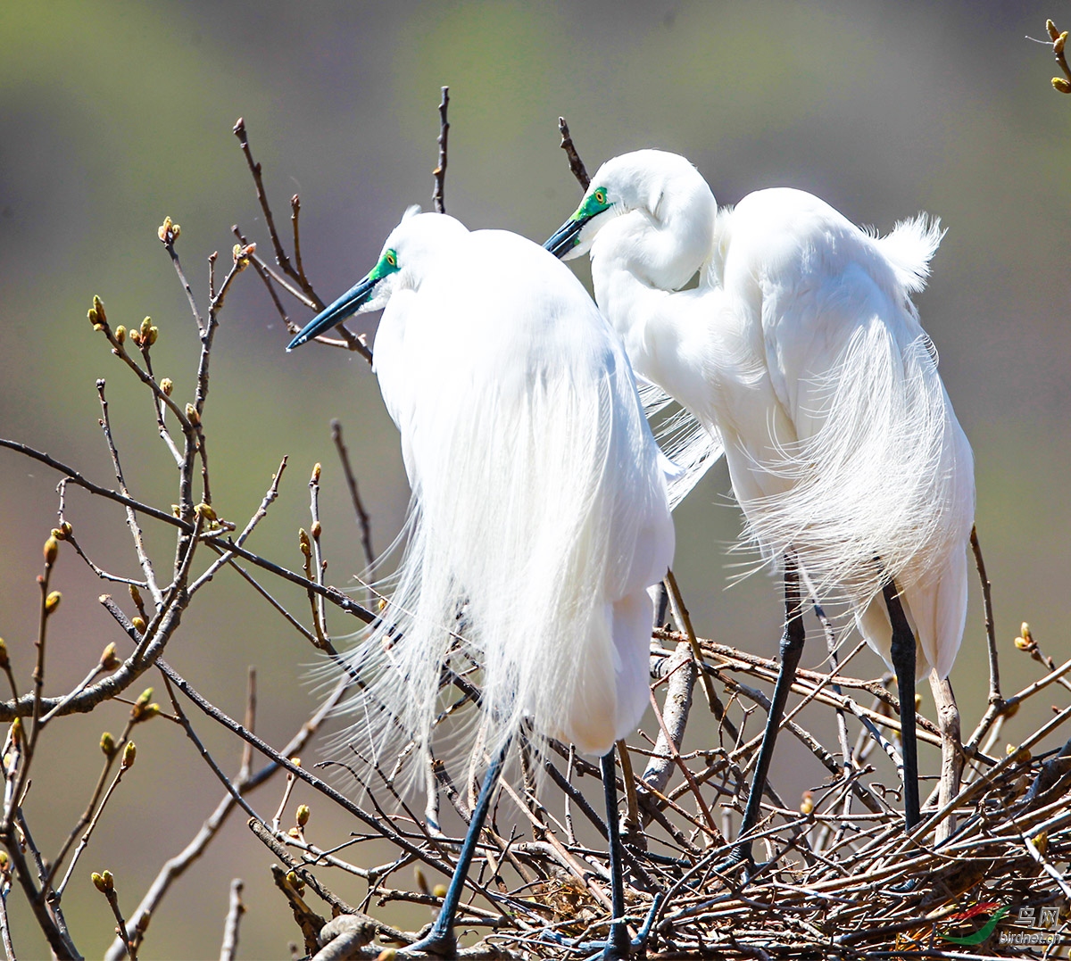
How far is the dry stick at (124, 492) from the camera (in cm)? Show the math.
Edges: (96, 381), (156, 607)
Real size ≈ 22.0 cm
Size in pixels = sqrt((156 - 96)^2 + (607 - 381)^2) = 234 px
Focal length ≈ 20860 px
Distance from the camera = focal length * real size / size in pixels = 20860 * 22.0 / 234 = 1961.2 cm
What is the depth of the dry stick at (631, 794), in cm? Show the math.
Edges: (619, 741), (637, 847)
Real size ≈ 10.3 cm
Size in pixels = sqrt((637 - 619)^2 + (847 - 741)^2) = 108 px
Distance from the camera = focal length * real size / size in pixels = 20860 * 10.3 / 108 = 1989.4 cm
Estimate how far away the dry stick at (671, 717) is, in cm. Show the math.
Edges: (687, 642), (658, 791)
Real size ≈ 14.7 cm
Size in pixels = sqrt((687 - 658)^2 + (791 - 642)^2) = 152 px
Distance from the camera = focal length * real size / size in pixels = 20860 * 14.7 / 152 = 2017.4 cm
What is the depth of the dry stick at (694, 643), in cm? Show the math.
Edges: (666, 575), (721, 722)
Real size ≈ 15.0 cm
Size in pixels = sqrt((721 - 666)^2 + (722 - 575)^2) = 157 px
Distance from the camera = focal length * real size / size in pixels = 20860 * 15.0 / 157 = 1993.0 cm
